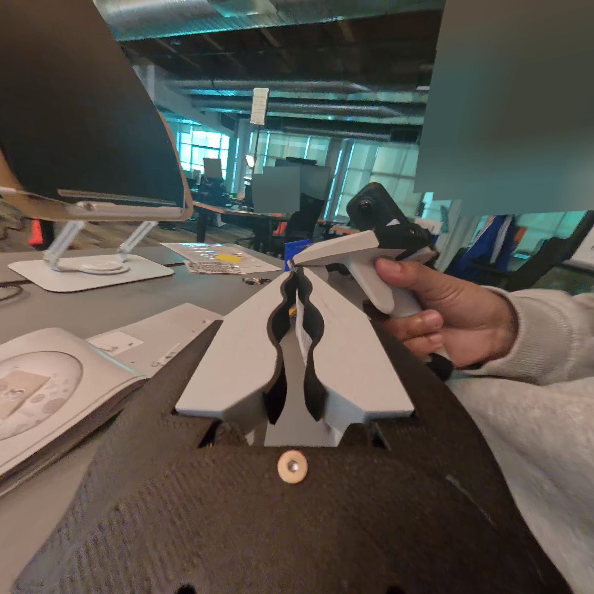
The estimated distance from the spot at (271, 471) to the grey table @ (135, 302) is 0.45 m.
Looking through the camera, the spot at (385, 113) is about 4.70 m away.
From where the picture was taken, the grey table @ (135, 302) is about 0.42 m away.
The camera sees the spot at (391, 396) at a depth of 0.07 m.
